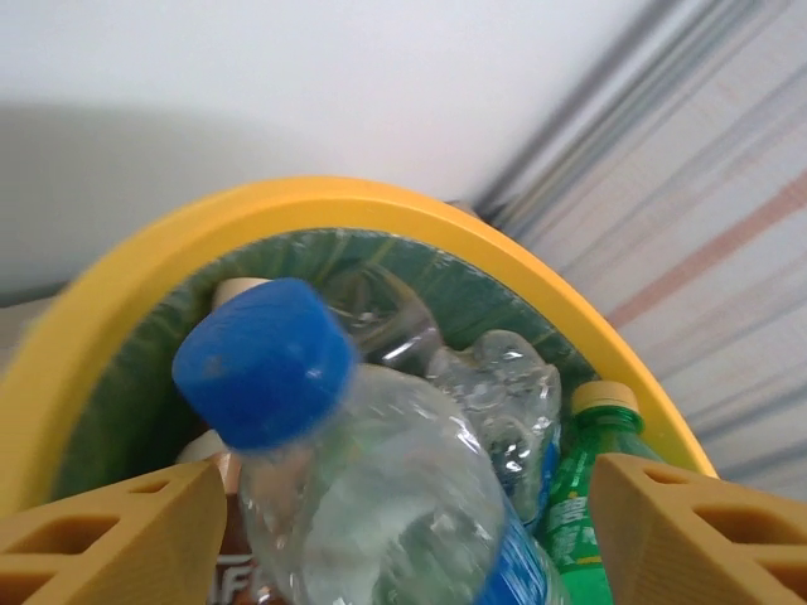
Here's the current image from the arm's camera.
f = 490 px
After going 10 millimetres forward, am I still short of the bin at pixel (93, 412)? yes
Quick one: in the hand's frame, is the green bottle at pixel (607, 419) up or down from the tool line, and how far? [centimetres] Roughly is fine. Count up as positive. -7
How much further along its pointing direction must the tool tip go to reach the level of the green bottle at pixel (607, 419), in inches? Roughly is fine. 4
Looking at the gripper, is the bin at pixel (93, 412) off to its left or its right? left
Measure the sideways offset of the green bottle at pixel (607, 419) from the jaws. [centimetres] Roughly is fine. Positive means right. 9
